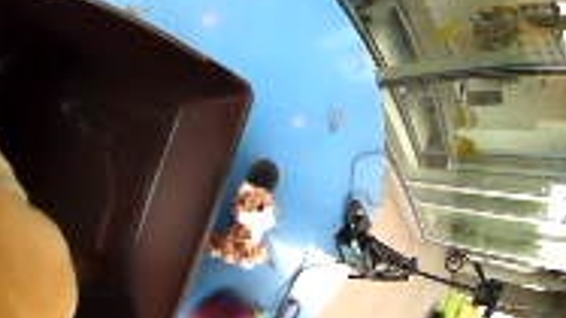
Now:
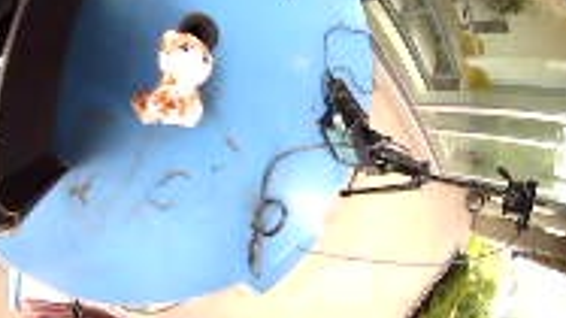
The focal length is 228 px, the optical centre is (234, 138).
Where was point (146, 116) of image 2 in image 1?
[222, 259]
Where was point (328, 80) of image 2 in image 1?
[349, 201]
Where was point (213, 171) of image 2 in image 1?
[253, 283]
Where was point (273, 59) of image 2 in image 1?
[313, 191]
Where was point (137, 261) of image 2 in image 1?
out of view
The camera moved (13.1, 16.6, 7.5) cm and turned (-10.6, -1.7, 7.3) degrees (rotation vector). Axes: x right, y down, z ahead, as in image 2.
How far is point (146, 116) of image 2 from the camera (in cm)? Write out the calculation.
Match in image 1: (222, 259)
Lens distortion: too large to triangulate
Depth ≈ 29.3 cm
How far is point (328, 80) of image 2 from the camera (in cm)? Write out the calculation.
Match in image 1: (349, 201)
Lens distortion: too large to triangulate
Depth ≈ 53.4 cm
